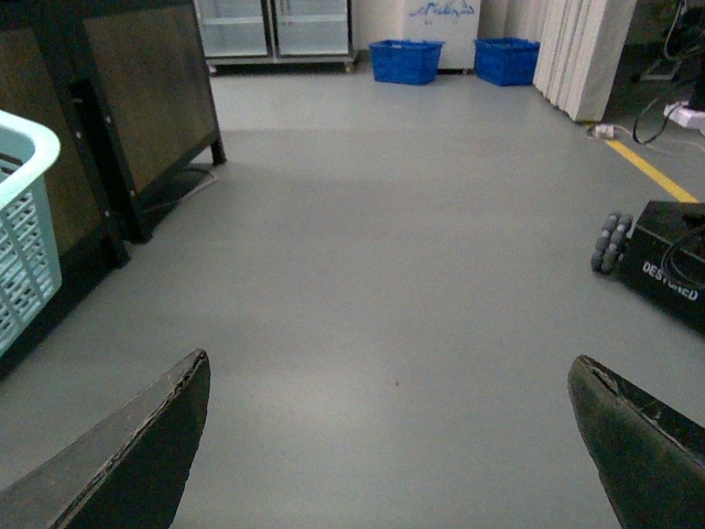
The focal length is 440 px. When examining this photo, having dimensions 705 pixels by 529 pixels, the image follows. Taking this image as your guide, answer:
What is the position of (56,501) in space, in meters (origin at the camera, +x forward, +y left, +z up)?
(0.059, 0.040, -0.031)

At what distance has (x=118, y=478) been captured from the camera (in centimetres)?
6.6

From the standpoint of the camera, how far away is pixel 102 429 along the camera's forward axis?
0.072m

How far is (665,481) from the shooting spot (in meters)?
0.072

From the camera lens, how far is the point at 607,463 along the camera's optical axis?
85 millimetres

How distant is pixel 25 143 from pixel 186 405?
1.972 feet

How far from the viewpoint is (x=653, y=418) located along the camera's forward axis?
7.5cm

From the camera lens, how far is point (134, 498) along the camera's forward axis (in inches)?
2.79

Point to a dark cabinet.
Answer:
[143, 99]

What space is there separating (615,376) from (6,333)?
0.574m

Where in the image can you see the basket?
(22,220)

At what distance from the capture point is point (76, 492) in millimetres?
60

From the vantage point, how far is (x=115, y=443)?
2.69 inches

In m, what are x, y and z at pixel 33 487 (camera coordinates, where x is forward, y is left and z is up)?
(0.061, 0.045, -0.031)
